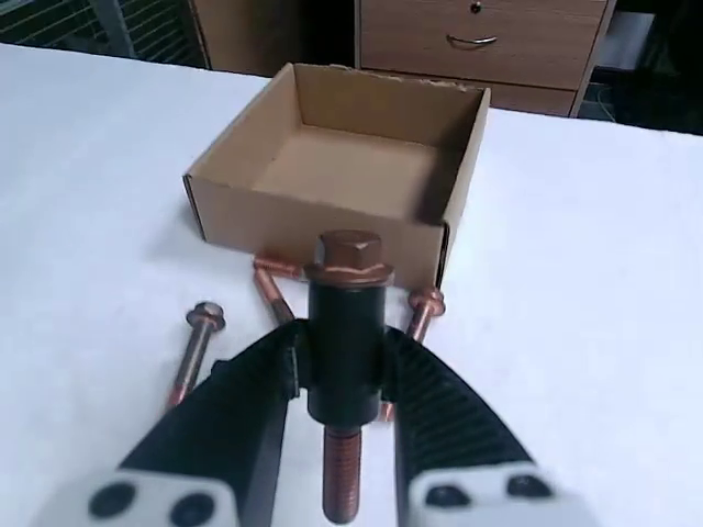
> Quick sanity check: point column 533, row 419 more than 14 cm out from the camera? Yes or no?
yes
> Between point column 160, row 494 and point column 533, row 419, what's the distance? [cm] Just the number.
20.0
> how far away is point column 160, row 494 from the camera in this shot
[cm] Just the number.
7.3
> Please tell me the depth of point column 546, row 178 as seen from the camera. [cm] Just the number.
36.7
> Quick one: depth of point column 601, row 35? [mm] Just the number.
1016
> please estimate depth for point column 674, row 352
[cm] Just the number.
26.0
